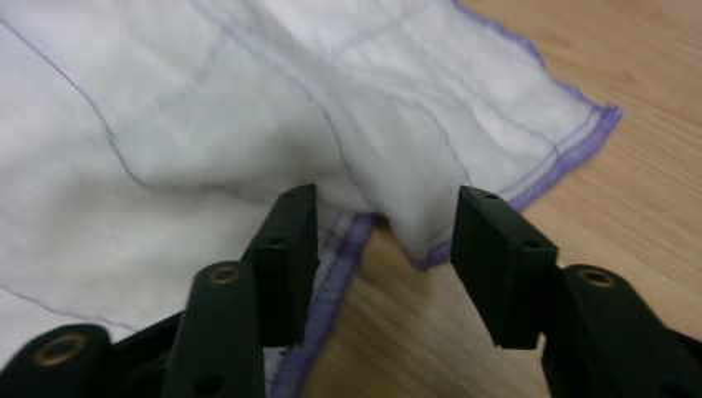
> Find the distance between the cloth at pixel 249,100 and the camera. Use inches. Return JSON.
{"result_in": 4.2}
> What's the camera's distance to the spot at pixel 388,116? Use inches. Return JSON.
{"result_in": 4.3}
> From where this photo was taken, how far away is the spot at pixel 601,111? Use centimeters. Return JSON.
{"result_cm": 16.1}
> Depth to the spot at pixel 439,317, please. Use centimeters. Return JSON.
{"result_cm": 11.1}
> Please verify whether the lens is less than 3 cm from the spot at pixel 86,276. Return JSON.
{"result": false}
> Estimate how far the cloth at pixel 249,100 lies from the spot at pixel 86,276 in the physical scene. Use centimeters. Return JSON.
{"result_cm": 6.2}
